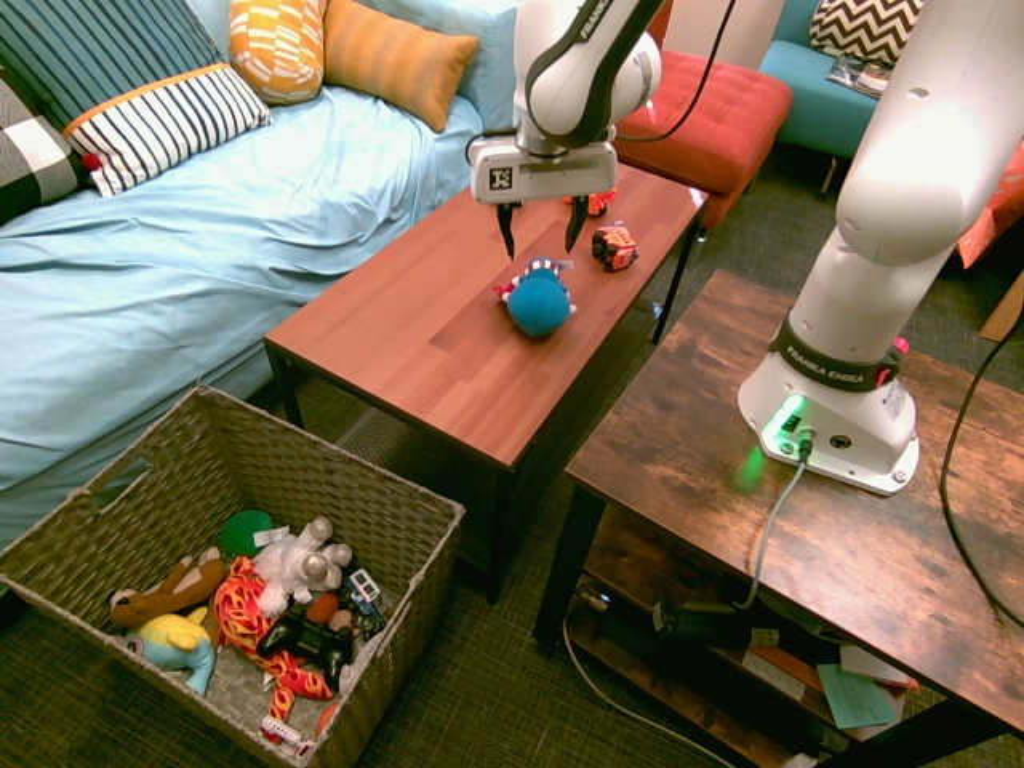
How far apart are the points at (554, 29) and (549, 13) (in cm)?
1.6
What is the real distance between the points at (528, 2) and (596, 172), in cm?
22.6
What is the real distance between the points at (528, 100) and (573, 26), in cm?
8.3
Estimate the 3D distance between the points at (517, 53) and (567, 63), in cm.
14.4
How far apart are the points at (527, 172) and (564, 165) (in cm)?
5.0
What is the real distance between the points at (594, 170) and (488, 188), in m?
0.145
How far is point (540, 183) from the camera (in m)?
0.842
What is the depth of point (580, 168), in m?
0.840
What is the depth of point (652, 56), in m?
0.685
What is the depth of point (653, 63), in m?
0.688
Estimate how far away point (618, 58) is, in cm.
59.4
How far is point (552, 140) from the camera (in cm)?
66.6
